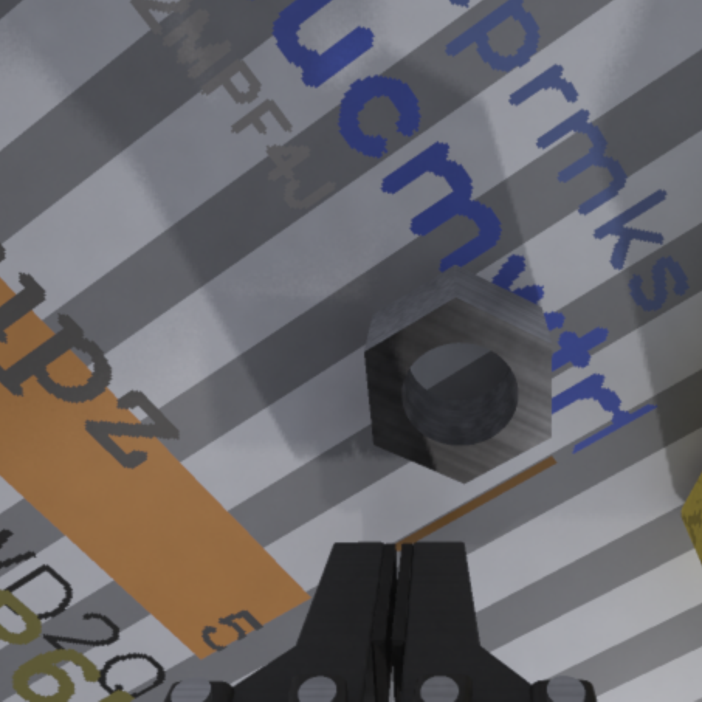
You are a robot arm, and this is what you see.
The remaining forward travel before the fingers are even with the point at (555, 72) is 9 mm.
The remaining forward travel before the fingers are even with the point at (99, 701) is 10 mm.
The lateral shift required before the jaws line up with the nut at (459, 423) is 10 mm right.
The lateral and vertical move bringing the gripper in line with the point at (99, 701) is 60 mm left and 39 mm down.
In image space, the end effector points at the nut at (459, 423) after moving up.
